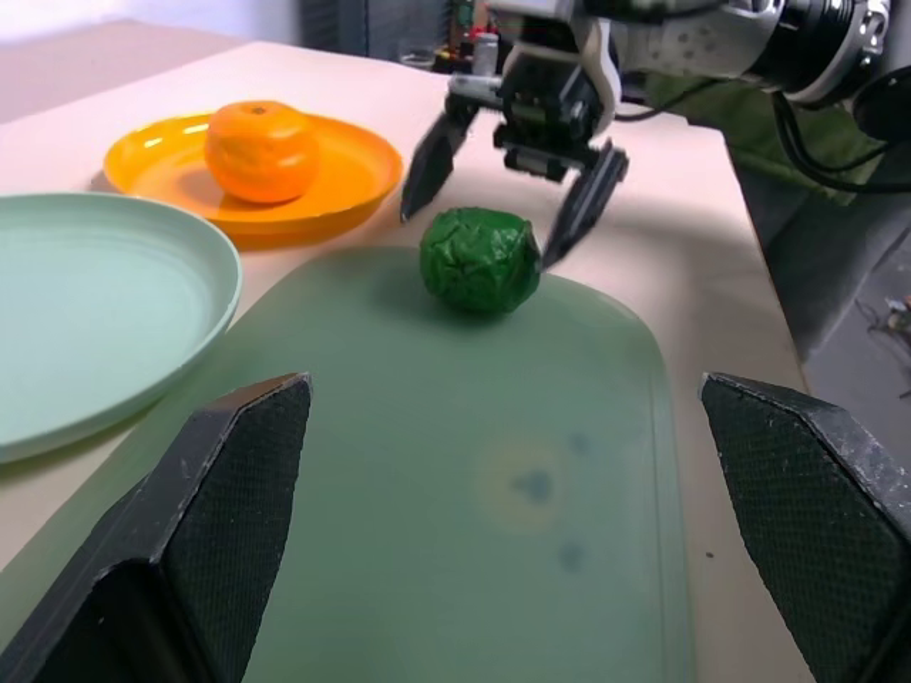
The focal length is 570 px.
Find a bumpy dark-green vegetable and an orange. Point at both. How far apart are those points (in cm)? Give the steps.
Bumpy dark-green vegetable: pixel (478, 252), depth: about 27.6 cm
Orange: pixel (261, 143), depth: about 35.3 cm
Difference in the image plane: about 15.8 cm
Depth difference = 35.3 - 27.6 = 7.7 cm
Straight-line distance = sqrt(difference in the image plane^2 + depth difference^2) = sqrt(15.8^2 + 7.7^2) = 17.6 cm
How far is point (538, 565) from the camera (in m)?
0.195
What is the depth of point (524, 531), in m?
0.205
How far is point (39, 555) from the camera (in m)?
0.181
